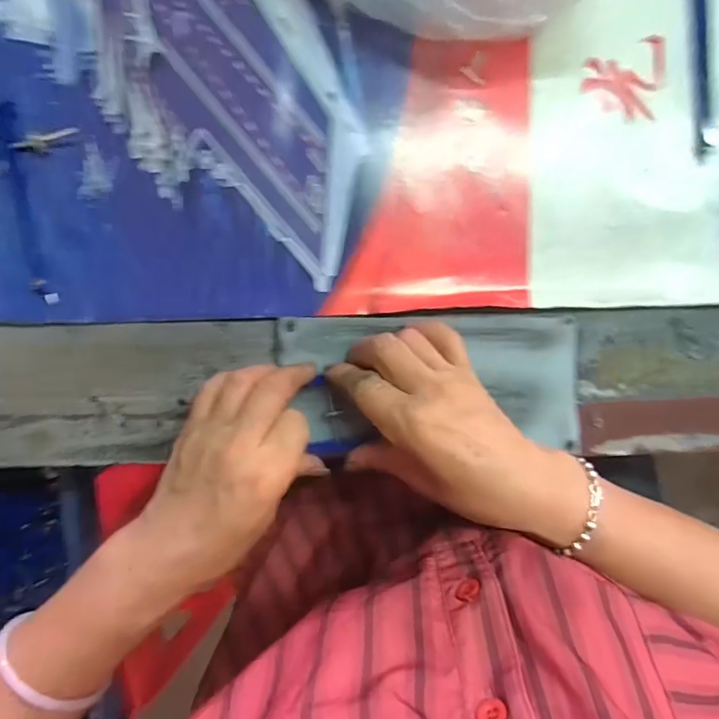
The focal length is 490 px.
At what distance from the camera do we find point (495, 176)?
1.065 ft

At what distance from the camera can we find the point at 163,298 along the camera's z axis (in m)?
0.333

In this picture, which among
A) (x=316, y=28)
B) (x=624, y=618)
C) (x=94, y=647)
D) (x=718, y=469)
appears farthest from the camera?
(x=718, y=469)

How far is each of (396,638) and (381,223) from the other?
244mm

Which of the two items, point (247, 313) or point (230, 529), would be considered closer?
point (230, 529)

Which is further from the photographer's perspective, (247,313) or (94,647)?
(247,313)

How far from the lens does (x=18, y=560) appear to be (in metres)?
0.452

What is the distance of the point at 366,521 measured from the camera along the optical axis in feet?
1.288

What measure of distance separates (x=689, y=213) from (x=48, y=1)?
43.3 cm

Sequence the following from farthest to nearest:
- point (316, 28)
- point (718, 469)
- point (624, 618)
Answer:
point (718, 469) → point (316, 28) → point (624, 618)

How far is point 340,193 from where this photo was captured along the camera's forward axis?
0.328 meters

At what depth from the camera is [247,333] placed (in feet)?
1.099

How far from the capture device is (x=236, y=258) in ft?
1.087

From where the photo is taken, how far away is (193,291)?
332 millimetres

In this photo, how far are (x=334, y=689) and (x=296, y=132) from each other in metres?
0.315

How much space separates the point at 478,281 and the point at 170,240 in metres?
0.208

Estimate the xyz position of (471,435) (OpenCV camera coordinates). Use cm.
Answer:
(6.0, 4.2, 26.0)

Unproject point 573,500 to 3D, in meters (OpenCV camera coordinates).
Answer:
(0.118, 0.078, 0.264)

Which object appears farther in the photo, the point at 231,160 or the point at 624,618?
the point at 231,160

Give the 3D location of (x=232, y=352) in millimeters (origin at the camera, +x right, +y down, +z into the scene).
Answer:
(-88, -4, 336)

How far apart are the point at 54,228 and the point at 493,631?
36.0 centimetres

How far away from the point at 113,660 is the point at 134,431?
14.5 centimetres

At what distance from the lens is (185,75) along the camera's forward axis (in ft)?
1.067
